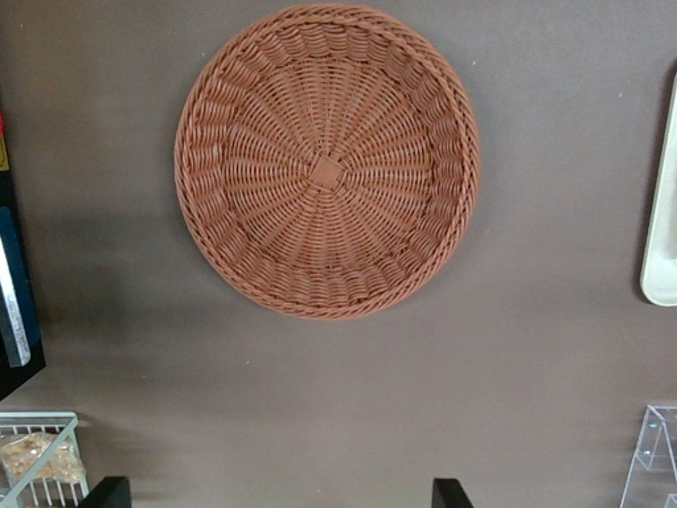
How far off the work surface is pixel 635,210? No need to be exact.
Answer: about 0 mm
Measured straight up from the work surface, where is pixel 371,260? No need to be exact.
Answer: about 15 mm
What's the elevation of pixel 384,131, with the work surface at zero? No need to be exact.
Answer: about 16 mm
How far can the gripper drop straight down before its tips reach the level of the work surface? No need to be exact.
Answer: about 430 mm
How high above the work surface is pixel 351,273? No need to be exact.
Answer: about 19 mm
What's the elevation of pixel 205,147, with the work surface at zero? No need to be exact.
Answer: about 28 mm
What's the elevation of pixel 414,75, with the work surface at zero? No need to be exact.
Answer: about 37 mm
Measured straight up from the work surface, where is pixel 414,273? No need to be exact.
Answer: about 53 mm
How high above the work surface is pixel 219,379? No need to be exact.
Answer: about 0 mm
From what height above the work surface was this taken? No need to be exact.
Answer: about 562 mm
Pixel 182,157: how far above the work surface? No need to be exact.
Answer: about 46 mm
